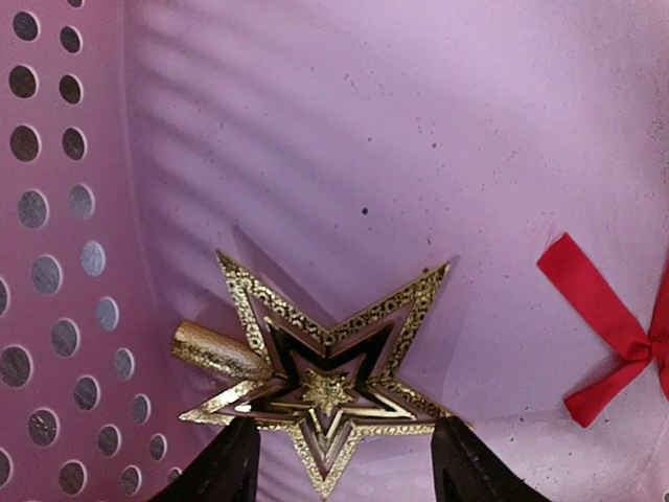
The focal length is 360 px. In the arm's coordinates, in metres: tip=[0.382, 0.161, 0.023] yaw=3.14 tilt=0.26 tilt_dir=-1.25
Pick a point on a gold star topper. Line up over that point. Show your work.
Gold star topper: pixel (312, 382)
Going straight down, the gripper lands at: (347, 423)
Offset right in the picture: about -0.010 m
Offset up in the picture: about 0.016 m
Picture right, in the arm's axes = (cos(yaw), sin(yaw)) = (cos(3.14), sin(3.14)) = (-1.000, 0.002)
Picture up, in the arm's axes = (-sin(yaw), cos(yaw)) = (-0.002, -1.000)
Move = offset right * picture right + offset up * picture up = -0.010 * (-1.000, 0.002) + 0.016 * (-0.002, -1.000) = (0.010, -0.016) m
Goal = tip + move = (0.382, 0.161) + (0.010, -0.016) = (0.392, 0.145) m
Distance to move = sqrt(0.010^2 + (-0.016)^2) = 0.019 m
Lined up before the move (within 0.02 m)? 0.019 < 0.02, so yes
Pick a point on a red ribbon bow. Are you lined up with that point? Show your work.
Red ribbon bow: pixel (566, 266)
Going straight down, the gripper lands at: (347, 423)
Offset right in the picture: about 0.061 m
Offset up in the picture: about 0.049 m
Picture right, in the arm's axes = (cos(yaw), sin(yaw)) = (cos(3.14), sin(3.14)) = (-1.000, 0.002)
Picture up, in the arm's axes = (-sin(yaw), cos(yaw)) = (-0.002, -1.000)
Move = offset right * picture right + offset up * picture up = 0.061 * (-1.000, 0.002) + 0.049 * (-0.002, -1.000) = (-0.061, -0.049) m
Goal = tip + move = (0.382, 0.161) + (-0.061, -0.049) = (0.321, 0.112) m
Distance to move = sqrt((-0.061)^2 + (-0.049)^2) = 0.078 m
Lined up (within 0.02 m)? 0.078 >= 0.02, so no
